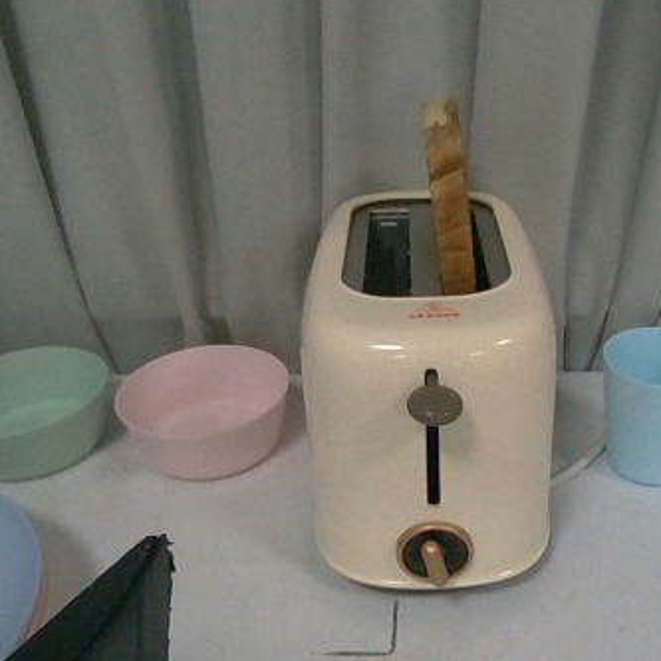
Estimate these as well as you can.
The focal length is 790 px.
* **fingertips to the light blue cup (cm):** 42.1
